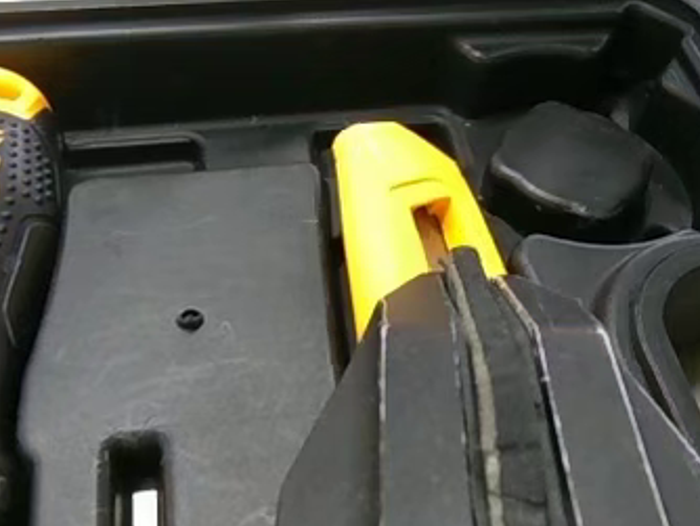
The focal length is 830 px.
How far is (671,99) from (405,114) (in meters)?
0.060

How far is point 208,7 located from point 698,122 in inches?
4.18

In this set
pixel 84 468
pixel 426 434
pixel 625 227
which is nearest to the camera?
pixel 426 434

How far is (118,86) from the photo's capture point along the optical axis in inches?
7.01

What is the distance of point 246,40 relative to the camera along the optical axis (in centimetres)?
17.8

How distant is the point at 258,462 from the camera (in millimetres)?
118

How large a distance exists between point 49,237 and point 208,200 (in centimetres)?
2.8

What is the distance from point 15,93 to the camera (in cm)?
16.0

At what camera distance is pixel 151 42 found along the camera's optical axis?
0.573 ft

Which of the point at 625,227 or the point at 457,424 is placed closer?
the point at 457,424

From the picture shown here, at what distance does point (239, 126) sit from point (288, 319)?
2.54 inches

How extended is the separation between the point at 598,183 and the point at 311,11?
71 mm

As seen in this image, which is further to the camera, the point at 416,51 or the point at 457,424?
the point at 416,51

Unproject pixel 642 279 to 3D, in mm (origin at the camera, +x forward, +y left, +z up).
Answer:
(137, -50, -3)

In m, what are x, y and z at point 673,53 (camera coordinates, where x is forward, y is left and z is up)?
(0.185, -0.074, 0.048)

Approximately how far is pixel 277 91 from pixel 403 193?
67 mm

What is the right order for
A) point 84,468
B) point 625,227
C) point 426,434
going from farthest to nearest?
point 625,227 > point 84,468 > point 426,434

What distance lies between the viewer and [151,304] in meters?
0.138

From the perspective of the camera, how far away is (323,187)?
0.161 m

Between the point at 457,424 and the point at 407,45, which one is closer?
the point at 457,424

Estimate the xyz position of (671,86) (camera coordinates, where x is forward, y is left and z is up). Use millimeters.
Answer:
(181, -72, 40)

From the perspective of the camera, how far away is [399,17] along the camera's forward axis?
0.184 metres

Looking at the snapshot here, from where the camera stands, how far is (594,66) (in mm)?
191
